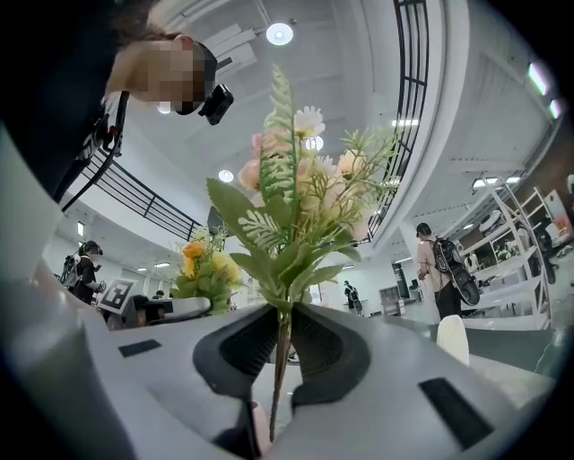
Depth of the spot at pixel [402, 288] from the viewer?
3736 millimetres

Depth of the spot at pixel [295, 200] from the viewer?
99 millimetres

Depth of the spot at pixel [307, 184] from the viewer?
98 millimetres

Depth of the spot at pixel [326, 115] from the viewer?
2978 millimetres

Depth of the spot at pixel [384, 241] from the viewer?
3425 millimetres

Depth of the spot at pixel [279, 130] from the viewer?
95 millimetres

